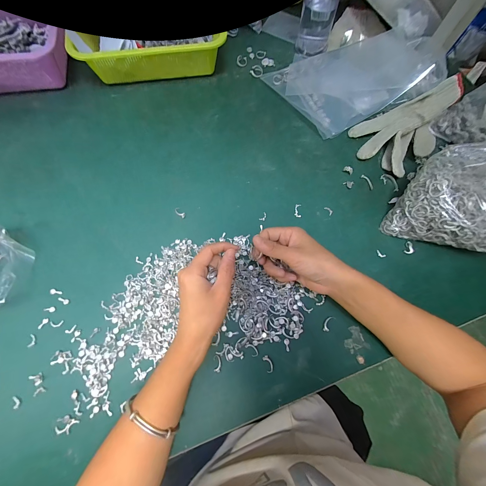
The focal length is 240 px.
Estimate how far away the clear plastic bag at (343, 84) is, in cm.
44.3
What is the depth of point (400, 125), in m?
0.368
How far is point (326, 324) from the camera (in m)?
0.321
